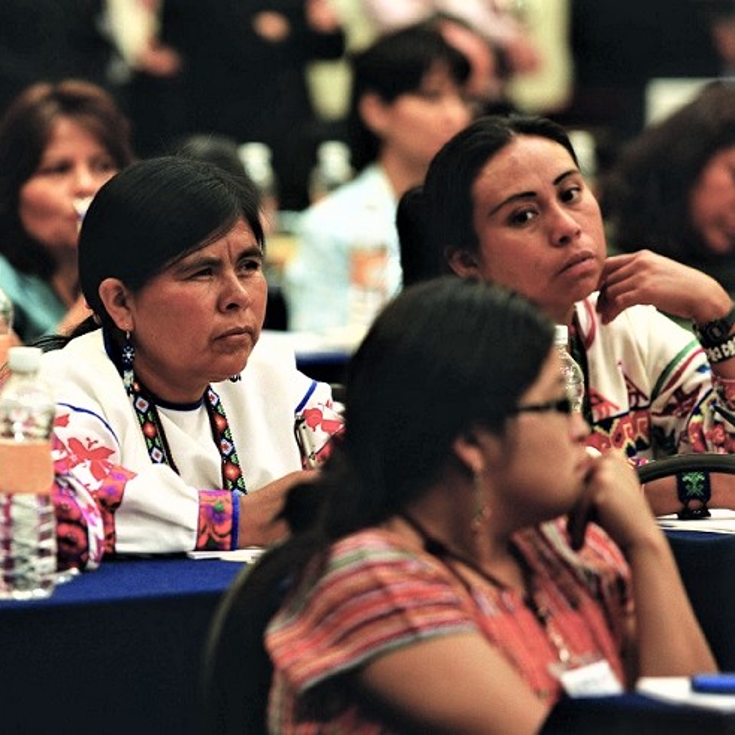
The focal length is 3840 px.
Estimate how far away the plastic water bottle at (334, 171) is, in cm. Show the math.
Endpoints: (324, 141), (315, 203)
Real size ~ 28.5 cm
Apparent size = sqrt((324 - 315)**2 + (203 - 141)**2) = 63 px
Distance from the camera = focal length * real size / apparent size = 3840 * 28.5 / 63 = 1737.1 cm
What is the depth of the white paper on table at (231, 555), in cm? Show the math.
Endpoints: (186, 555), (266, 549)
Real size ~ 11.5 cm
Apparent size = sqrt((266 - 186)**2 + (555 - 549)**2) = 80 px
Distance from the camera = focal length * real size / apparent size = 3840 * 11.5 / 80 = 552.0 cm
